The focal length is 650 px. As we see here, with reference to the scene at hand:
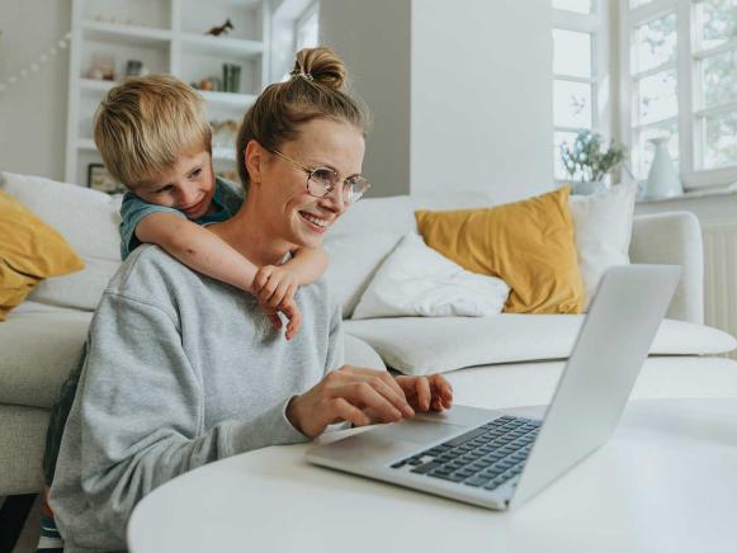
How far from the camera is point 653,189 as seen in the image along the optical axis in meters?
3.57

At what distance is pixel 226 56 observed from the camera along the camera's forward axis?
5118 millimetres

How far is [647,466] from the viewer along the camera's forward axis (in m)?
0.66

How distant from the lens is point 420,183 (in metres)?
3.34

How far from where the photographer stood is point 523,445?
658mm

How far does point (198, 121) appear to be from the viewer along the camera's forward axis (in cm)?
103

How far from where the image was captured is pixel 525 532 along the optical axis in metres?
0.47

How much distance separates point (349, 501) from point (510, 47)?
3390mm

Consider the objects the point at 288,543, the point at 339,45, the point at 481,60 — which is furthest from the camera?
the point at 339,45

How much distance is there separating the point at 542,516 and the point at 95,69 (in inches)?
192

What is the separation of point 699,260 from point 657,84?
234cm

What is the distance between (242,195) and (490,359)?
790mm

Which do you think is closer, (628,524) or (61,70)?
(628,524)

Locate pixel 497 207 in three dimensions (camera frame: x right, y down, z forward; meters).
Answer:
(0.46, -0.25, 2.35)

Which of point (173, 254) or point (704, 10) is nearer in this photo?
point (173, 254)

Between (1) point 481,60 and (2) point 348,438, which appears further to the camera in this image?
(1) point 481,60

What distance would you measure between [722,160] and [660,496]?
3533 mm

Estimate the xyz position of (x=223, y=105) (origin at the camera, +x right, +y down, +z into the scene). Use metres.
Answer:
(-1.10, -1.30, 4.92)

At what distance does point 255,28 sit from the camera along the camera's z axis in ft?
17.4

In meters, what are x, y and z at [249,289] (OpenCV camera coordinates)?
(-0.16, 0.02, 0.88)

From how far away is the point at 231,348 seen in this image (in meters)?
0.86

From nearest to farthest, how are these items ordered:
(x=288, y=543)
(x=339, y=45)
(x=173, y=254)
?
(x=288, y=543)
(x=173, y=254)
(x=339, y=45)

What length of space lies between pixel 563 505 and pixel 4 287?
1.60m
